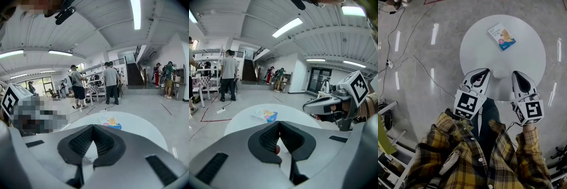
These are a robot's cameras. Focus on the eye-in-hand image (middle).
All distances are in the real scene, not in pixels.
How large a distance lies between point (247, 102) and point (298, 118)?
171.7 cm

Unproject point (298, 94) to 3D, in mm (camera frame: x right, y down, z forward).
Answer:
(1067, -13, 4043)

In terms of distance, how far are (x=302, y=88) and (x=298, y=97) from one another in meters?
1.799

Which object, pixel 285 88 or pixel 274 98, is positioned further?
pixel 285 88

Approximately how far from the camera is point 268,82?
3.988 meters

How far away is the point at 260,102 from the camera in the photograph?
1.708 metres

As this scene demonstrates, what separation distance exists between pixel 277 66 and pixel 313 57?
268.4 centimetres

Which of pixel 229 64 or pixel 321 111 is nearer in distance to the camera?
pixel 321 111

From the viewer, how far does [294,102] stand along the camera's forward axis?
7.935 feet

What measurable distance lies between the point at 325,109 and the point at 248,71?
5.969 m

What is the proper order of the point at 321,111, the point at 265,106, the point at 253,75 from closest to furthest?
the point at 321,111
the point at 265,106
the point at 253,75

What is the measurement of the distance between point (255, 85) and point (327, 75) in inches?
213.77

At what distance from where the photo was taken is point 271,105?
44.0cm

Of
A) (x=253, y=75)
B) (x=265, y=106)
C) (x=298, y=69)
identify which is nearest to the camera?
(x=265, y=106)

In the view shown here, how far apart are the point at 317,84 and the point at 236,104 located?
555.4 cm

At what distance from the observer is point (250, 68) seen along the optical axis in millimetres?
4731

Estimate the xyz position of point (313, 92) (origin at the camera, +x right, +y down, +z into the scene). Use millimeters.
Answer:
(2698, -146, 4740)

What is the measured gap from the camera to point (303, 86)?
180.24 inches

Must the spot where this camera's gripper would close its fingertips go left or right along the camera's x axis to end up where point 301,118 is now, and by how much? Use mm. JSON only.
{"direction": "right", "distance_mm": 124}

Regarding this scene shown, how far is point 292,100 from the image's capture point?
259.4 centimetres

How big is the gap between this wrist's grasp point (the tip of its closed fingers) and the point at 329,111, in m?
0.116

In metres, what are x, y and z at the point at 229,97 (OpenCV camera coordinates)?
(-1.889, 0.101, 1.468)

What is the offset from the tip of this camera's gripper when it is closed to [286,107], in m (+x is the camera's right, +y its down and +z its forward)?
(0.026, 0.059, 0.345)

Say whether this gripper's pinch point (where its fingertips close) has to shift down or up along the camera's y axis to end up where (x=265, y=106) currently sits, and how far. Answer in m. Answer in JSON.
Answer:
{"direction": "down", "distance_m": 0.040}

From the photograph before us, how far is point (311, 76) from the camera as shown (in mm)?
4772

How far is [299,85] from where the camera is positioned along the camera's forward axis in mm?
4182

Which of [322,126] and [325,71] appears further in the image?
[325,71]
